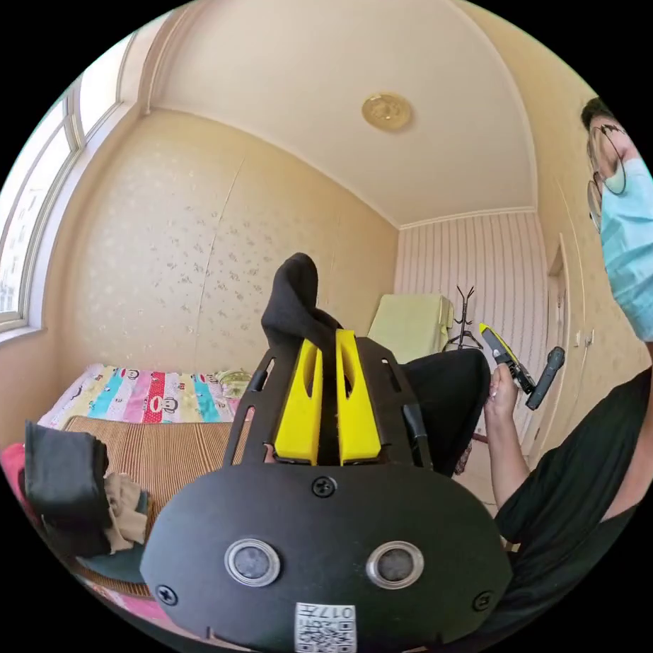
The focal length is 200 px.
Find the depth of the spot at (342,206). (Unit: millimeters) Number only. 2314
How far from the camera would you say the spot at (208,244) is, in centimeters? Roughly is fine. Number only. 157
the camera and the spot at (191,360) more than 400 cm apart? no
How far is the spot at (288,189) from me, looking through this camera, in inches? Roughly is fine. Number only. 75
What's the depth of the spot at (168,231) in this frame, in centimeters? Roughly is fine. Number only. 134
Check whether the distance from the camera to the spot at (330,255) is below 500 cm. yes
